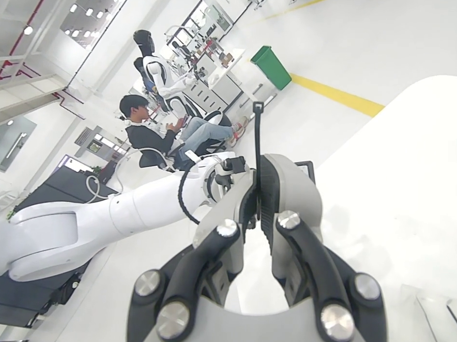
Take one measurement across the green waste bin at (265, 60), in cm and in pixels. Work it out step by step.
True span ≈ 49.0 cm
Opposite edges: (258, 51), (288, 83)
Apparent span = √((288 - 258)² + (83 - 51)²) = 44 px
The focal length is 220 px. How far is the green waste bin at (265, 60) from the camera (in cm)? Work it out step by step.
Distance from the camera = focal length · true span / apparent span = 220 · 49.0 / 44 = 245.0 cm
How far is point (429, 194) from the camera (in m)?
0.313
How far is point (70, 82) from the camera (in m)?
5.609
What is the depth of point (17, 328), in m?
3.804
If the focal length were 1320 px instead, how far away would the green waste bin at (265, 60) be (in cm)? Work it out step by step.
Distance from the camera = focal length · true span / apparent span = 1320 · 49.0 / 44 = 1470.0 cm
